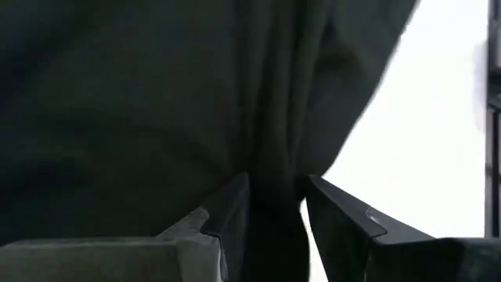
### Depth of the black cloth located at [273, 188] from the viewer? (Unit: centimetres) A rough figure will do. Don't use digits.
twelve centimetres

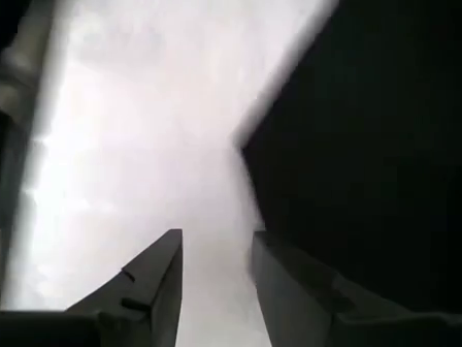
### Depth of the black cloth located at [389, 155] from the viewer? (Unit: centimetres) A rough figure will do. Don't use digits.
fifteen centimetres

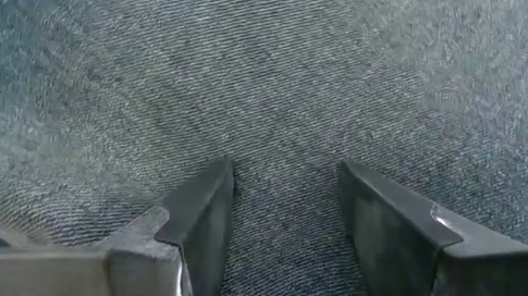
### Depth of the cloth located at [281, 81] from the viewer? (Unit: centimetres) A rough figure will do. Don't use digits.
twelve centimetres

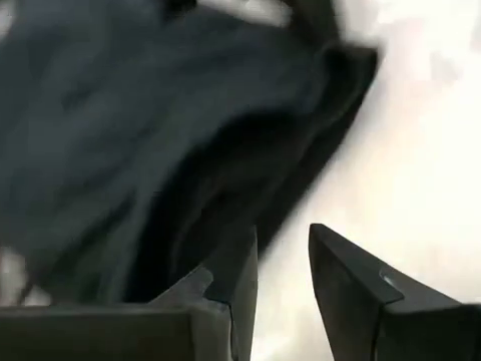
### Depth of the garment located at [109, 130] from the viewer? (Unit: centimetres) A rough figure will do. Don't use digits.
twenty-four centimetres

